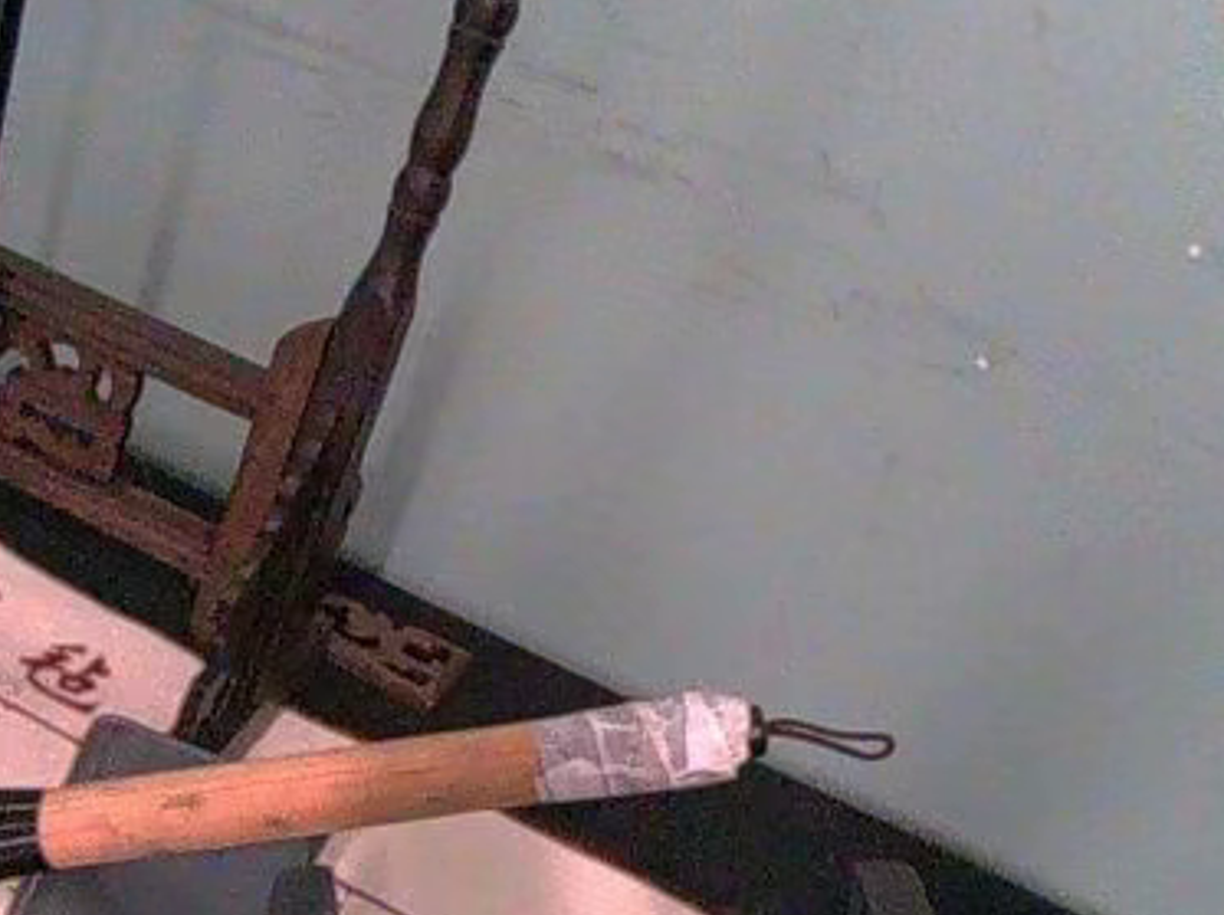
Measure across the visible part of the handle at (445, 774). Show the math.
Real size ≈ 11.4 cm
Edge pixels: (41, 832), (749, 731)
Apparent size = √((749 - 41)² + (832 - 731)²) = 715 px
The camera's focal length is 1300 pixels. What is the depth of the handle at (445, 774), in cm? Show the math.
Distance = focal length × real size / apparent size = 1300 × 11.4 / 715 = 20.7 cm
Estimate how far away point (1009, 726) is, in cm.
42.4
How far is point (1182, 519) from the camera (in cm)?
38.6
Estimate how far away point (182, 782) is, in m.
0.208
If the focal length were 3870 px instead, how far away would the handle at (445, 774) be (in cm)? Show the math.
Distance = focal length × real size / apparent size = 3870 × 11.4 / 715 = 61.7 cm
